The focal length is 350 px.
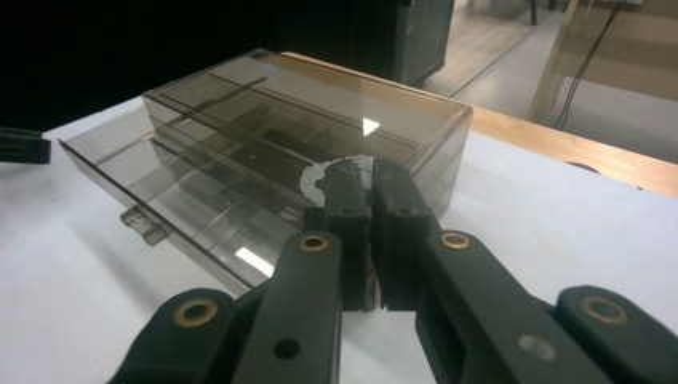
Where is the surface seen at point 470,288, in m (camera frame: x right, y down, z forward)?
(0.022, 0.016, 0.059)

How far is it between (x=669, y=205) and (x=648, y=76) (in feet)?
4.043

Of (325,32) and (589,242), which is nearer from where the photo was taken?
(589,242)

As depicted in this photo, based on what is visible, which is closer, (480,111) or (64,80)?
(480,111)

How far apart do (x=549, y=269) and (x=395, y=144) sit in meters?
0.157

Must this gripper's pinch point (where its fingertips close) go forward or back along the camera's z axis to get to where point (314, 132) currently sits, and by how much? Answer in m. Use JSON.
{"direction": "forward", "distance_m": 0.156}

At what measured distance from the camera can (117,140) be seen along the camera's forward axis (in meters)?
0.283

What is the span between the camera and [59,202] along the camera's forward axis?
34.7cm

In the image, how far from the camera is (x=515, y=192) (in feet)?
1.107

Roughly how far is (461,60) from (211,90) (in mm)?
2438

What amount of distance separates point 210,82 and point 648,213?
0.410 metres

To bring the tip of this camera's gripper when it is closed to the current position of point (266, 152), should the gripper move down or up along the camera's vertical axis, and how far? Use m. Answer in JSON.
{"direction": "up", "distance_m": 0.032}

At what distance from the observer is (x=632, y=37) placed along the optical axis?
116.7 centimetres

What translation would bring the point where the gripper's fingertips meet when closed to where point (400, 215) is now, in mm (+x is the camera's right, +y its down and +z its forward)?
(5, -1, -36)

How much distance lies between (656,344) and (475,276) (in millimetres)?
25

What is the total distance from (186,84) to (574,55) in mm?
1491

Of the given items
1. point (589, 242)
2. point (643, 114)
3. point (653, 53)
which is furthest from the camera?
point (643, 114)

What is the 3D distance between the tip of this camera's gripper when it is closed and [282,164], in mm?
122

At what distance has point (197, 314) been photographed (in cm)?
5.9

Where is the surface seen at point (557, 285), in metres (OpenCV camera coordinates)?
(0.165, 0.071, 0.260)

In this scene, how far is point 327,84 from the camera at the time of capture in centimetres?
29.5

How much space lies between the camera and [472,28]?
9.525 feet

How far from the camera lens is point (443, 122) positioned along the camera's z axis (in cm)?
24.1

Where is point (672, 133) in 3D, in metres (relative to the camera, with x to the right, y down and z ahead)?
(1.570, -0.273, 1.625)

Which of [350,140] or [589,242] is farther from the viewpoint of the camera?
[589,242]

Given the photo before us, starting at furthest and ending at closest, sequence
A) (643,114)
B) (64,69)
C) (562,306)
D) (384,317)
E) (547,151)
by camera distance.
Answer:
(643,114) > (64,69) > (547,151) > (384,317) > (562,306)

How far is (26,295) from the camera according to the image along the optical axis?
0.266 meters
